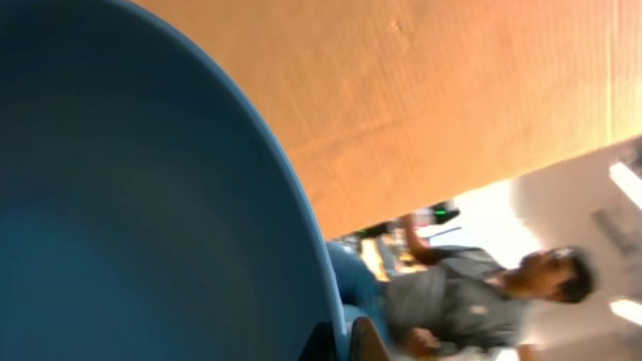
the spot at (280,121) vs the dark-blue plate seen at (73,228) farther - The spot at (280,121).
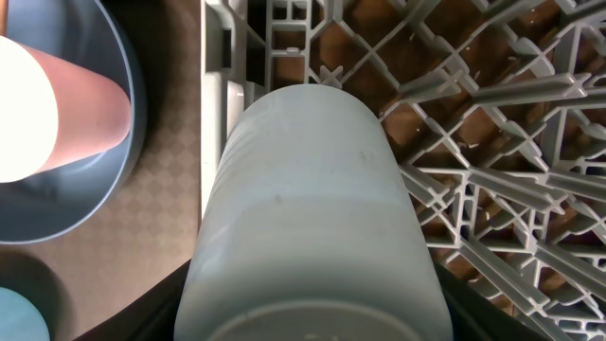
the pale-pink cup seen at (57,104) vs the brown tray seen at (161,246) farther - The brown tray.
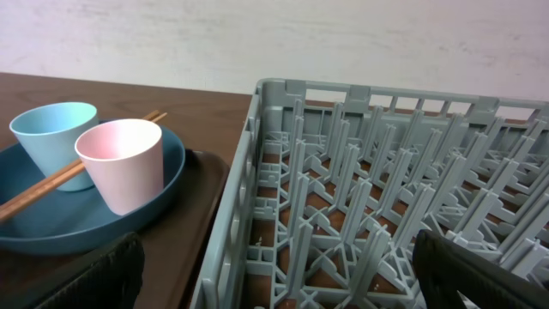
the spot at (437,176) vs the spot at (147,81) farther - The spot at (147,81).
